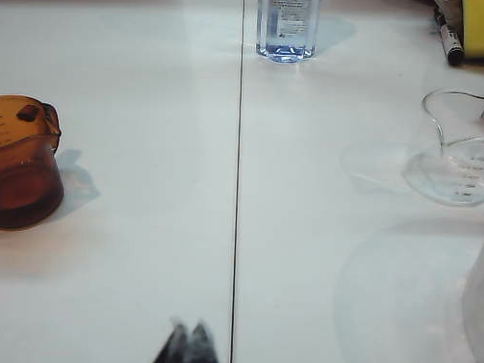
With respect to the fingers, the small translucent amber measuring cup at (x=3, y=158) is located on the left.
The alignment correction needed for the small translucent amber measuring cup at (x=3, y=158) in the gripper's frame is 0.115 m left and 0.038 m down.
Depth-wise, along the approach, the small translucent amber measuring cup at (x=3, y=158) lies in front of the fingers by 0.135 m.
